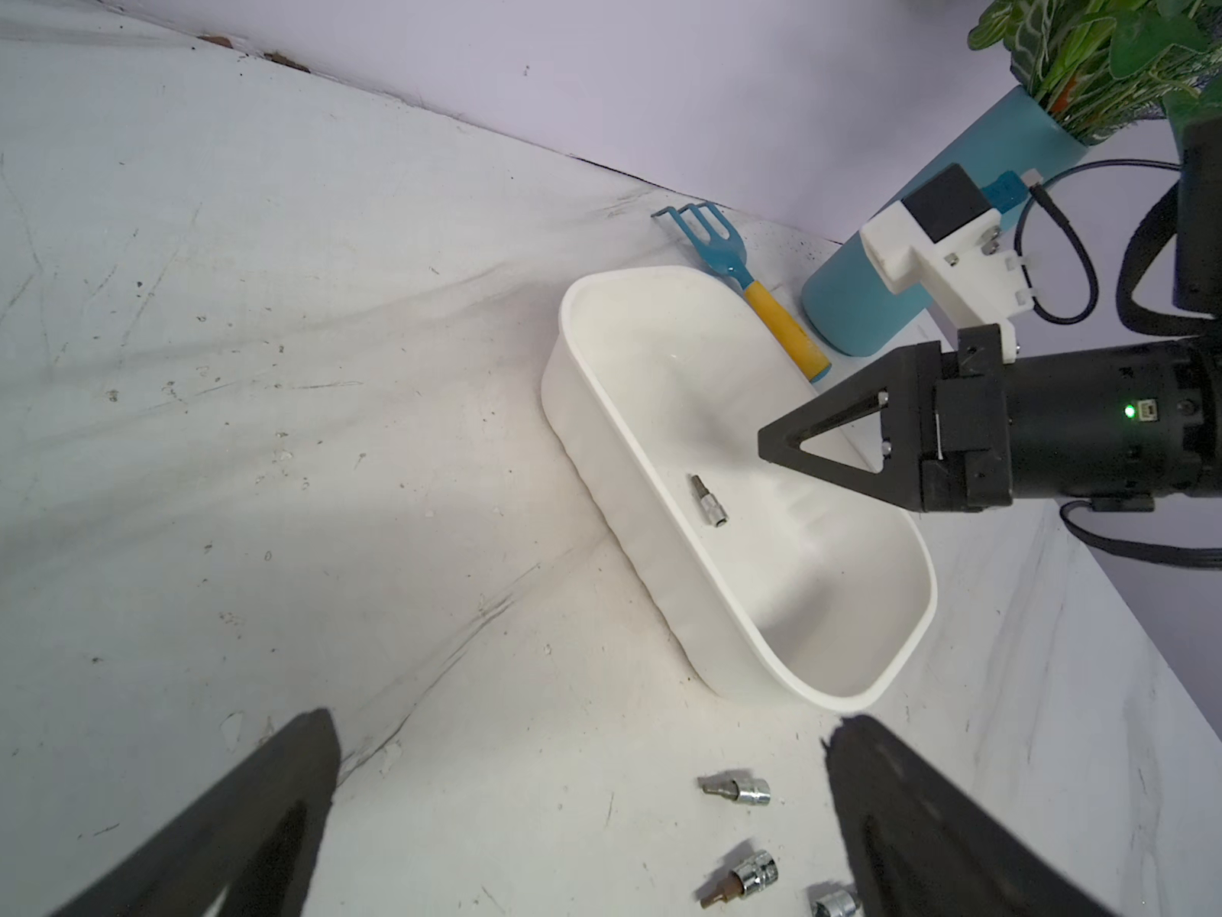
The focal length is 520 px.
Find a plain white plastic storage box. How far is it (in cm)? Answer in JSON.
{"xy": [798, 594], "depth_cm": 32.9}
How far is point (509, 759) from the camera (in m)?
0.215
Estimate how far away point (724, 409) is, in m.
0.379
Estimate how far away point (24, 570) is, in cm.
18.0
